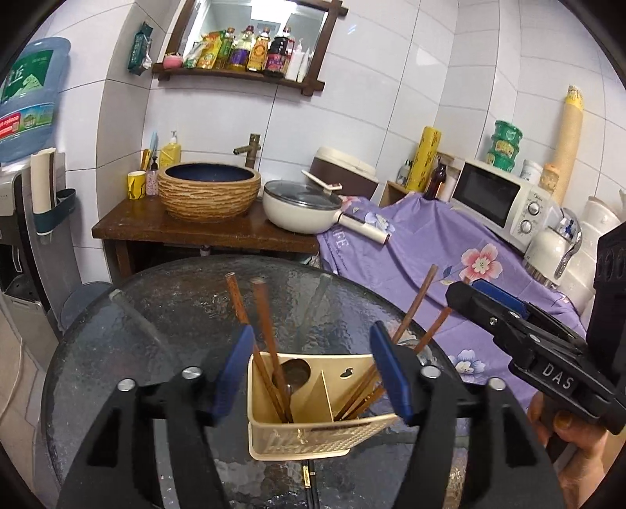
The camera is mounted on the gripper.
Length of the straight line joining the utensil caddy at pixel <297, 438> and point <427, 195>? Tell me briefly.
Somewhere around 108.0 centimetres.
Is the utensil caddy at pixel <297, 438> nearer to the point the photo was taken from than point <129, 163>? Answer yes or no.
Yes.
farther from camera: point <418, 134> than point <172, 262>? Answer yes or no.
Yes.
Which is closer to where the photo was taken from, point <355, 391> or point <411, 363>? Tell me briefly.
The nearer one is point <411, 363>.
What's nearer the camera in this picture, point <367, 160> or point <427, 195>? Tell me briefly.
The closer one is point <427, 195>.
